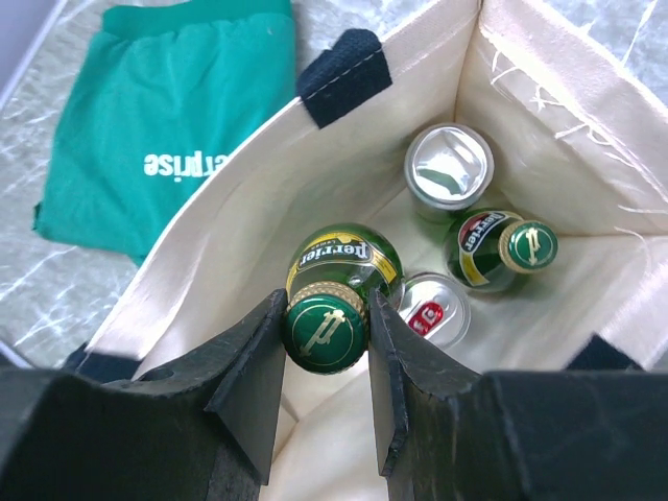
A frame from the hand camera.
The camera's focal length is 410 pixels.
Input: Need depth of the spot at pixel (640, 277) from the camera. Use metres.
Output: Its depth is about 0.165 metres.
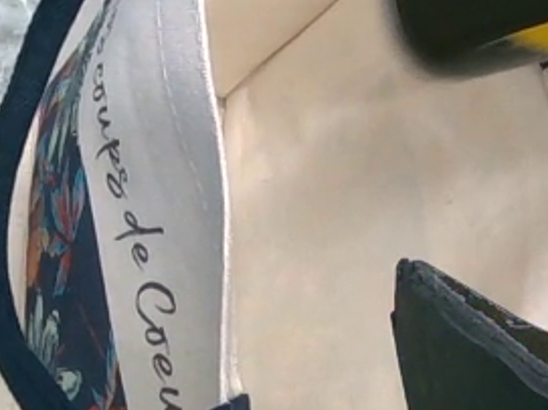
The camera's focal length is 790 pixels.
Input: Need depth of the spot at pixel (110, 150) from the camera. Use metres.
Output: Its depth is about 0.242 metres.
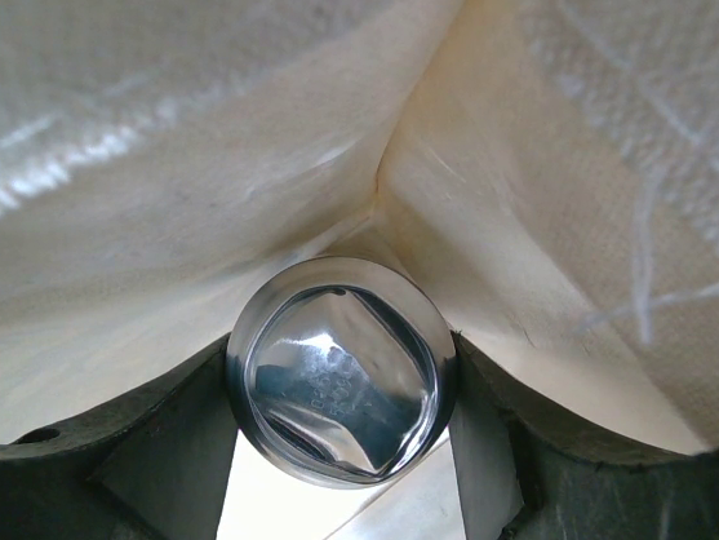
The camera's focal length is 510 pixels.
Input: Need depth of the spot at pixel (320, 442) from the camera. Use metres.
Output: Its depth is about 0.118 metres.
